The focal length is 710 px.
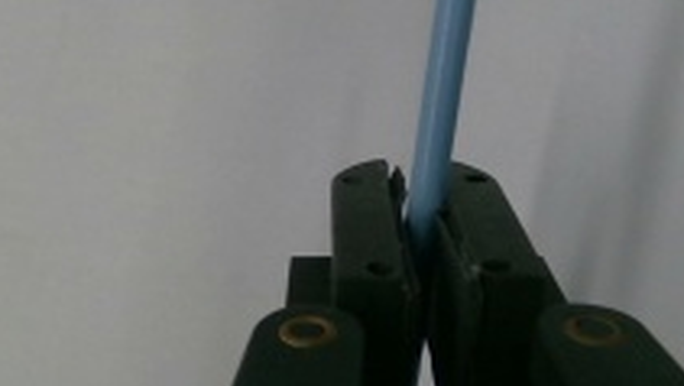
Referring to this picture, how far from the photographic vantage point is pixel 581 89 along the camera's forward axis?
14.4 cm

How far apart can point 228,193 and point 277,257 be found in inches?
0.90

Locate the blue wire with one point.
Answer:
(452, 34)

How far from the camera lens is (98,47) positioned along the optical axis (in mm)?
215

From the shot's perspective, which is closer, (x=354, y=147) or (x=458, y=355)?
(x=458, y=355)

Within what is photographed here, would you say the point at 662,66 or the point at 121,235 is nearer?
the point at 662,66

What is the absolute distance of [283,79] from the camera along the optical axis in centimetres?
18.0

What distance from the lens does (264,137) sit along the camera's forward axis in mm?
181

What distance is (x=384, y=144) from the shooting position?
164mm

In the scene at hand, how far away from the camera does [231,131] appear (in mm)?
186

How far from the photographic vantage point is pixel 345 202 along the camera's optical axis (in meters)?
0.10

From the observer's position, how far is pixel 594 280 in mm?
138

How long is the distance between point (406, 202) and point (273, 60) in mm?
98

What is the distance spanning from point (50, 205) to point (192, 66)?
0.216 ft

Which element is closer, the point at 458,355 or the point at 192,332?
the point at 458,355

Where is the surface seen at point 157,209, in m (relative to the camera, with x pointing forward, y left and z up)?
(0.195, 0.051, -0.004)

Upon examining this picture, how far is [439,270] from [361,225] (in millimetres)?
11

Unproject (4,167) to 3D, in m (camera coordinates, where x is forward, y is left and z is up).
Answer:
(0.230, 0.111, 0.009)
